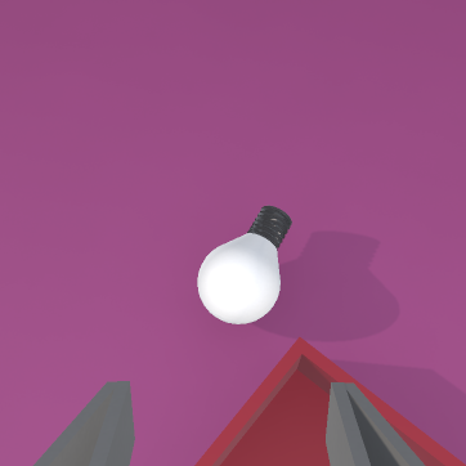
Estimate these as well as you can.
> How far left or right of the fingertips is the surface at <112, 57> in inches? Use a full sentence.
Centering the tool tip on the surface at <112, 57> calls for a sideways translation of 2.0 inches left.
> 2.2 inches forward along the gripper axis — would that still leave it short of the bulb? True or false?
true
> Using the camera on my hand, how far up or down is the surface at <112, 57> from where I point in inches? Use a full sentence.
In the eye-in-hand camera, the up/down gap between the gripper's aim and the surface at <112, 57> is 1.7 inches up.
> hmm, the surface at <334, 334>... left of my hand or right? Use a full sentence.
In the photo, the surface at <334, 334> is found to the right of the gripper.
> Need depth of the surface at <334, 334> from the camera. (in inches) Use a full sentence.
The z-distance from the camera to the surface at <334, 334> is 7.3 inches.
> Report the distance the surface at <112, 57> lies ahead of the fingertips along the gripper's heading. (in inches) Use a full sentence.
For the fingertips to be even with the surface at <112, 57>, the arm must advance 6.9 inches.
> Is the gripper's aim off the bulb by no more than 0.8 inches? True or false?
true
